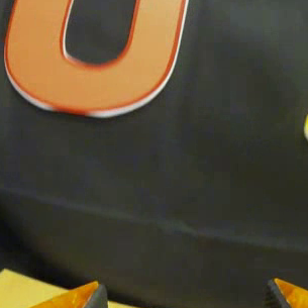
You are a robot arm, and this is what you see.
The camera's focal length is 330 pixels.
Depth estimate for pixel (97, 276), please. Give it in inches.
17.3 inches.
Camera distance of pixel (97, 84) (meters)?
0.368 meters.
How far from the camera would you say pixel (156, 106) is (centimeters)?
35.5 centimeters.
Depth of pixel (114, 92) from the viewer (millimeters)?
364 millimeters.
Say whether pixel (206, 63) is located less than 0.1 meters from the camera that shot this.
No.
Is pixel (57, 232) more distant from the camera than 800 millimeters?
No.
